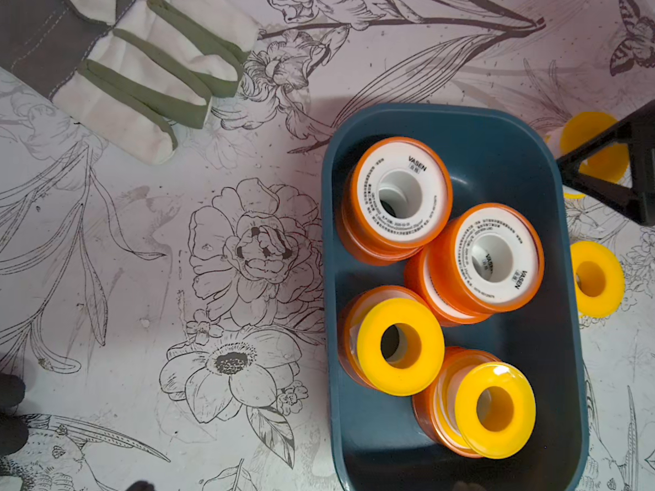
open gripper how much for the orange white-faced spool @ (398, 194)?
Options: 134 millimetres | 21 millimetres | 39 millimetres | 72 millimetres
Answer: 72 millimetres
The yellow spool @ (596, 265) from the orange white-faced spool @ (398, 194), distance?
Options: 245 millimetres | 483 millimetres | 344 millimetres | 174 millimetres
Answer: 174 millimetres
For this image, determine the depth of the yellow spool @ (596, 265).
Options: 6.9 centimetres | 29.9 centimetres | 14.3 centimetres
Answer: 29.9 centimetres
